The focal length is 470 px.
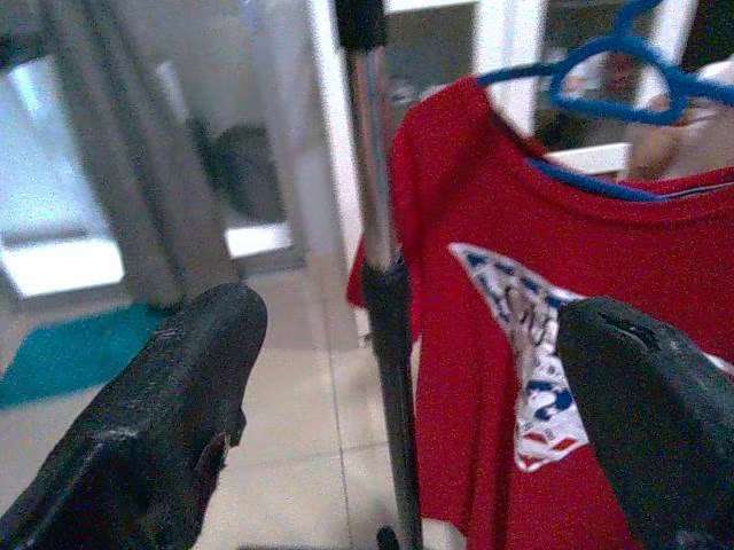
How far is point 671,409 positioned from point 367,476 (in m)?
0.963

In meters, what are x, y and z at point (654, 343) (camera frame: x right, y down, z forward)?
(0.045, 0.011, 0.073)

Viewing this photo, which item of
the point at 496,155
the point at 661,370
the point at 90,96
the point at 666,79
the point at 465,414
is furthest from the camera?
the point at 90,96

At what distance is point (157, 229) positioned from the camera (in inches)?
45.19

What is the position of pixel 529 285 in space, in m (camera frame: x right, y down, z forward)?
(0.124, 0.008, 0.367)

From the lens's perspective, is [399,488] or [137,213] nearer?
[399,488]

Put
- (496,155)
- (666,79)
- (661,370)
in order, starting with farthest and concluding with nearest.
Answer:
1. (496,155)
2. (666,79)
3. (661,370)

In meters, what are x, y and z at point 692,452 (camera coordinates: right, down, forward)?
(0.044, 0.024, 0.063)

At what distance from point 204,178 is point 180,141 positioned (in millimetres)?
101

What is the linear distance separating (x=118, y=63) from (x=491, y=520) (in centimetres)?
104.8

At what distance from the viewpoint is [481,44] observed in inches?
34.15

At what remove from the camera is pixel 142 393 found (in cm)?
6.4

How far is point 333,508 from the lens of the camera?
904 millimetres

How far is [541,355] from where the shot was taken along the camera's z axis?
1.272ft

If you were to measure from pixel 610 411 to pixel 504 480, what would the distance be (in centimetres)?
48.5

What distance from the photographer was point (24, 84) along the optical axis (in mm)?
1141

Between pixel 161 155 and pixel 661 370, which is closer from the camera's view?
pixel 661 370

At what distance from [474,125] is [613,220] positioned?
0.117 m

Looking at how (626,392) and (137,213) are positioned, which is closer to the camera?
(626,392)

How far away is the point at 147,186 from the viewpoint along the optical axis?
108.5 cm

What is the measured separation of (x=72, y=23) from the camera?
2.934ft

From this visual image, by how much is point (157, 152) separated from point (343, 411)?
721 mm

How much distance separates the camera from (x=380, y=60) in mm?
203
